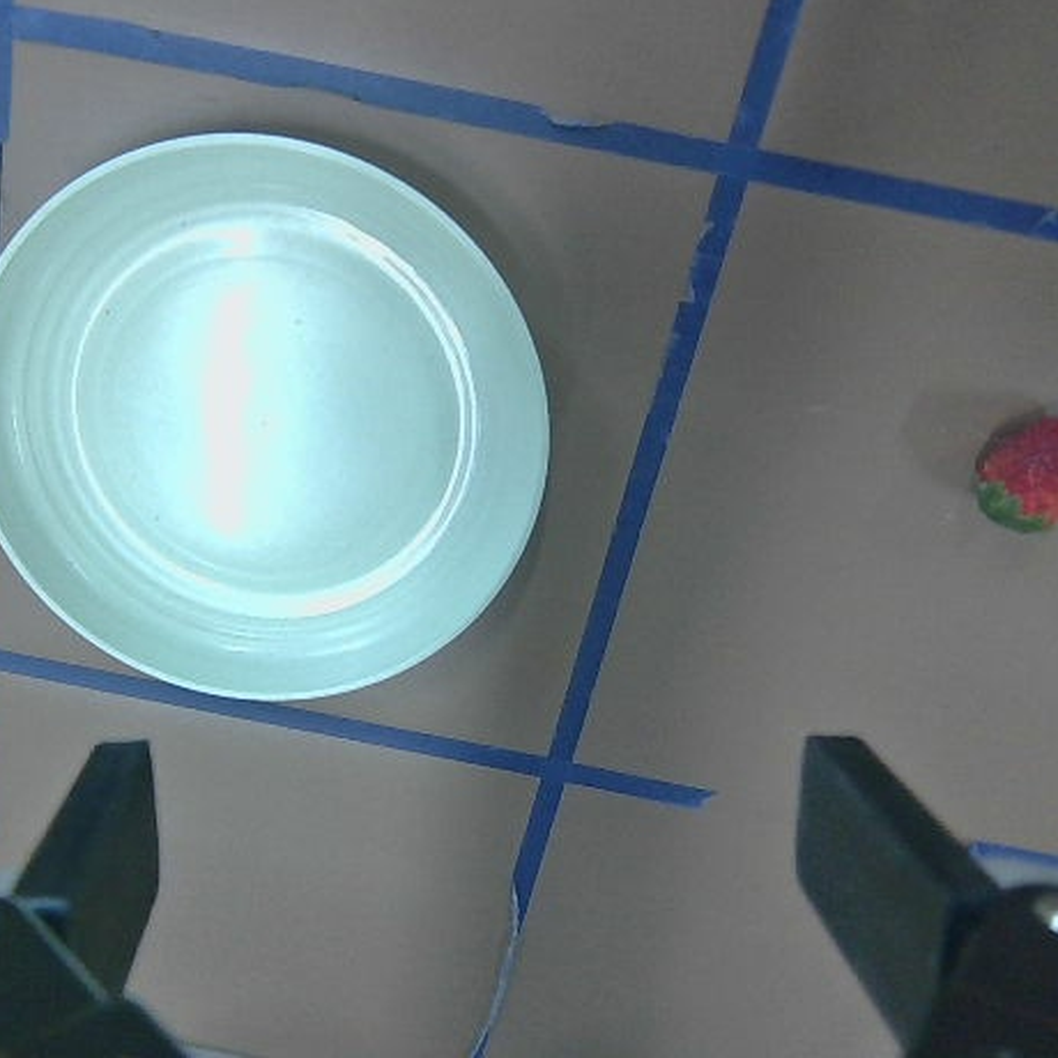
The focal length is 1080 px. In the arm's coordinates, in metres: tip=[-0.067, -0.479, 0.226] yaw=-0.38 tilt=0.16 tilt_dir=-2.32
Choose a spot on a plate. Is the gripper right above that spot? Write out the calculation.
Plate: at (254, 403)
Going straight down, the gripper lands at: (481, 392)
Gap right in the image ≈ -0.079 m
Gap up in the image ≈ -0.006 m
Image right, in the arm's axes = (cos(yaw), sin(yaw)) = (cos(-0.38), sin(-0.38)) = (0.929, -0.371)
Image up, in the arm's axes = (-sin(yaw), cos(yaw)) = (0.371, 0.929)
Move = gap right * image right + gap up * image up = -0.079 * (0.929, -0.371) + (-0.006) * (0.371, 0.929) = (-0.076, 0.024) m
New position = tip + move = (-0.067, -0.479) + (-0.076, 0.024) = (-0.143, -0.455) m
Distance to move = sqrt((-0.076)^2 + 0.024^2) = 0.080 m
Lined up (within 0.02 m)? 0.080 >= 0.02, so no
